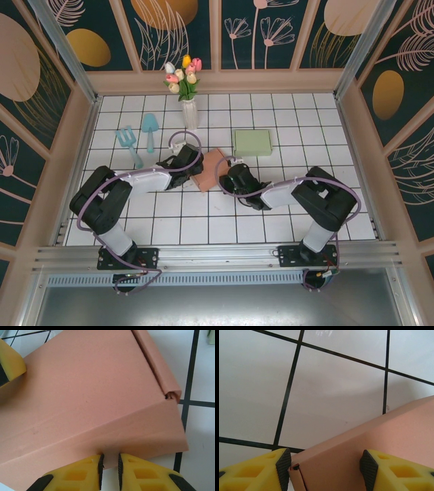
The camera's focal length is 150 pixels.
**Side of the box at (399, 436) with respect to the end effector: left or right?**
right

**find the forward offset of the box at (399, 436) from the fingertips along the gripper's axis
Report lengths in centimeters. Just the number.**
2.4

